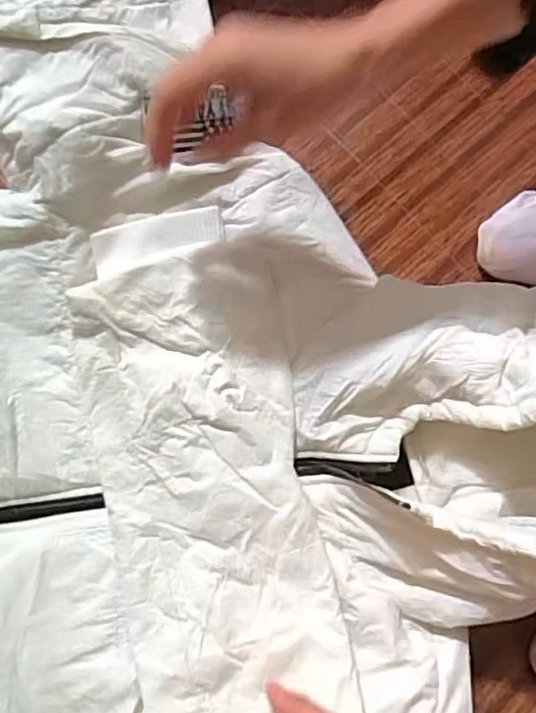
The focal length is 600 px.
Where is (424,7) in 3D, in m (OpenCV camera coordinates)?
(0.085, -0.192, 0.330)

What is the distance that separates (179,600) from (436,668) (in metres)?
0.187

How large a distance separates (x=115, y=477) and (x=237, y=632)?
0.142 metres

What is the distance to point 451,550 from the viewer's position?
1.421ft

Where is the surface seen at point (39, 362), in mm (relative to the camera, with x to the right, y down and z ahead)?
(-183, 4, 469)

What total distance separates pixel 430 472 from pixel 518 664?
0.158m

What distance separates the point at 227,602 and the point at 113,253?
276 millimetres

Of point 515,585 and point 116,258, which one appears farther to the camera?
point 116,258

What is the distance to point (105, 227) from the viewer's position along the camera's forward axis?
0.472 m

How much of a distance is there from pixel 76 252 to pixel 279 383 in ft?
0.627

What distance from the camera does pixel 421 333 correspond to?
0.454m

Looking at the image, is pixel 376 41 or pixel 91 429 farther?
pixel 91 429

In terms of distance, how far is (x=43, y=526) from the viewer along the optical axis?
1.509ft

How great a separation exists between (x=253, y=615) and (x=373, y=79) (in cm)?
36.8

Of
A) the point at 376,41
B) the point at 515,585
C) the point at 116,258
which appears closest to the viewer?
the point at 376,41

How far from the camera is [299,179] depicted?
1.633 ft

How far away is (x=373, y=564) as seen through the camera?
467 mm

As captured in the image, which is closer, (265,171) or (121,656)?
(121,656)

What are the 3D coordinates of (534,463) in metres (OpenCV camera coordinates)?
(0.199, 0.079, 0.483)

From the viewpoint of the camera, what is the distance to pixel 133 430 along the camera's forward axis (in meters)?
0.460

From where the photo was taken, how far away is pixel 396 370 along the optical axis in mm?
452

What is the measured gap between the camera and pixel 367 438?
0.474 m

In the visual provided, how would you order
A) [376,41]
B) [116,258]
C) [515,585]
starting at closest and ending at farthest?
[376,41] < [515,585] < [116,258]
